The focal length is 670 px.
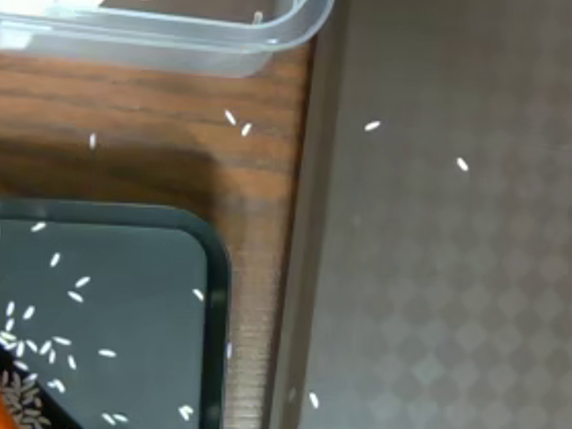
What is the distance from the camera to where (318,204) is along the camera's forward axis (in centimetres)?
29.4

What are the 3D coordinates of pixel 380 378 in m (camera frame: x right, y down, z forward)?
(0.043, 0.074, 0.296)

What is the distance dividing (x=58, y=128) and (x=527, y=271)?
21.7 cm

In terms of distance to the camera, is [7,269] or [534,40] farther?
[534,40]

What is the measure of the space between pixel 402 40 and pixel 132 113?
0.402ft

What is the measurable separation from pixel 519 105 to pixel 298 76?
10.2 centimetres

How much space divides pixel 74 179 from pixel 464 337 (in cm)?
18.6

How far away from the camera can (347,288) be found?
295 millimetres

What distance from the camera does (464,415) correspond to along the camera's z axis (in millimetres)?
299

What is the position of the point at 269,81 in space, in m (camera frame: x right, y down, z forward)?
(-0.007, -0.058, 0.295)

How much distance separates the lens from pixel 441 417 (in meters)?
0.30

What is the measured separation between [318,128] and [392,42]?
0.05 m

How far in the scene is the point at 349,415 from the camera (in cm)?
29.5

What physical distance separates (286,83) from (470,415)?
0.565ft

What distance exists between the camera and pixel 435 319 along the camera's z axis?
0.979ft

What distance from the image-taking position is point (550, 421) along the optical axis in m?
0.30

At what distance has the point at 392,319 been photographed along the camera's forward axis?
29.7cm

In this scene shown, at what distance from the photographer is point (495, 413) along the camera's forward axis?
30.1cm

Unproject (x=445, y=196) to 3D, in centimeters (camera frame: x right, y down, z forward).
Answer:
(7.2, -0.8, 29.9)
